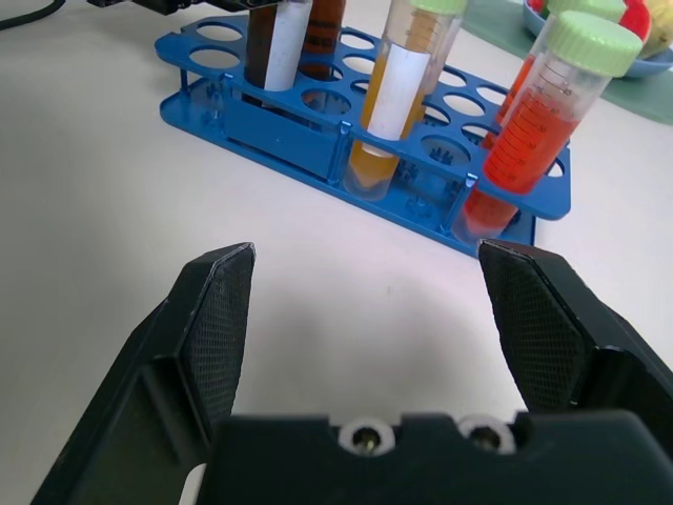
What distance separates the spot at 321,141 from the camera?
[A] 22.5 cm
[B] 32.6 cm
[A] 22.5 cm

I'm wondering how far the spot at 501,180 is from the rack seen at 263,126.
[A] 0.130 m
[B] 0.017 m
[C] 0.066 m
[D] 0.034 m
[A] 0.130 m

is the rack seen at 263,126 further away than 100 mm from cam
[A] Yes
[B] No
[A] Yes

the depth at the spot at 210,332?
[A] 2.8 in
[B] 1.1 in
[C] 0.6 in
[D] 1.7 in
[A] 2.8 in

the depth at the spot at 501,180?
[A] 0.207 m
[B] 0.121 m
[A] 0.207 m

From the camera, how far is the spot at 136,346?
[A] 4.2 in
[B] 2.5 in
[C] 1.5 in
[B] 2.5 in

